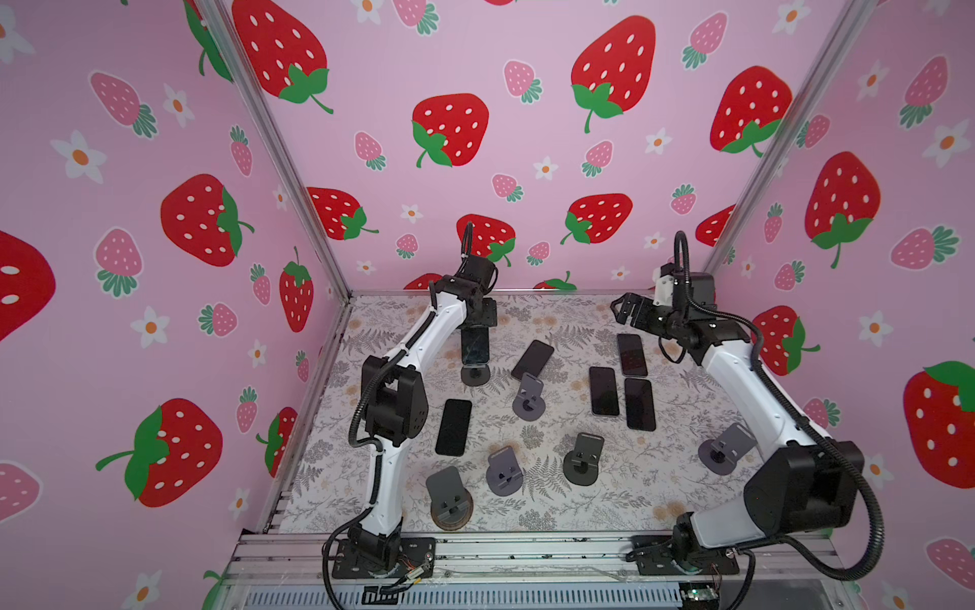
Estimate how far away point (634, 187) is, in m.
0.999
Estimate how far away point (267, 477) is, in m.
0.874
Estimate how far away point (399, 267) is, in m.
1.175
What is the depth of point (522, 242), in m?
1.131
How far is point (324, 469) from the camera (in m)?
0.872
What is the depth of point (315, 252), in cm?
109.8
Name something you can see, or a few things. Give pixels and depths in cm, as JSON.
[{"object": "wooden base grey stand", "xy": [449, 494], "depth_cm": 75.2}, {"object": "dark front right stand", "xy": [581, 465], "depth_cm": 82.5}, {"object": "grey front middle stand", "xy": [505, 476], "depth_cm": 80.5}, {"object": "middle grey round stand", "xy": [529, 404], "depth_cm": 92.0}]
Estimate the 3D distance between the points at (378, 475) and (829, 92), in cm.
117.4
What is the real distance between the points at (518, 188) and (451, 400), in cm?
59.4
